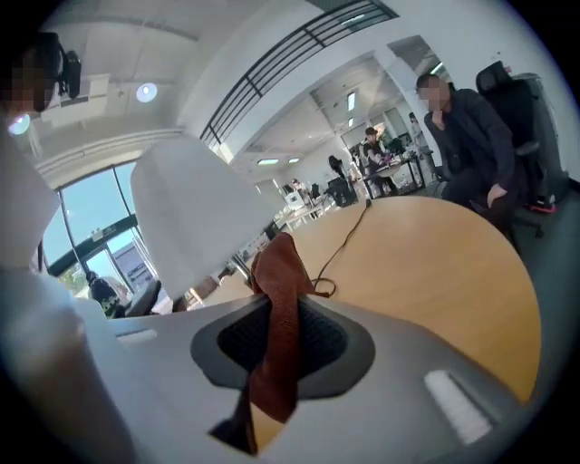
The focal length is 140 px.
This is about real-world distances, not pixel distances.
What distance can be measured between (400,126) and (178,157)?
295.49 inches

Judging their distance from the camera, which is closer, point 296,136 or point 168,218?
point 168,218

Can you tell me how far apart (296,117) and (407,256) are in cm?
352.6

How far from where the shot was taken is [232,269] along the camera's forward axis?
3.434m

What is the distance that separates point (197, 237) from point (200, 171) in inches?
2.96

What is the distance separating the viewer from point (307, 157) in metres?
5.800

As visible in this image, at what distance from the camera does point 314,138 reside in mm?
4460

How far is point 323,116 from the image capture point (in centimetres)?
301.4

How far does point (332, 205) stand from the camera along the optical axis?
3607 millimetres

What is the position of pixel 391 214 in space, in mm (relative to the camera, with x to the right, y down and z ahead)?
(327, -44, 376)

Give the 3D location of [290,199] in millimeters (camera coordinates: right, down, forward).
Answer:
(44, -688, 3283)

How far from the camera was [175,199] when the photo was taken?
0.355ft

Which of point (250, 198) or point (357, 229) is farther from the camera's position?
point (357, 229)

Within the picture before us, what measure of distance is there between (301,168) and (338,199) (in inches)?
153.23

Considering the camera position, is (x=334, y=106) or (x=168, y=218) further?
(x=334, y=106)

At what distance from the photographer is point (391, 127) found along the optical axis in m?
4.176

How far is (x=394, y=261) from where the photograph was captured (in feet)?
0.742
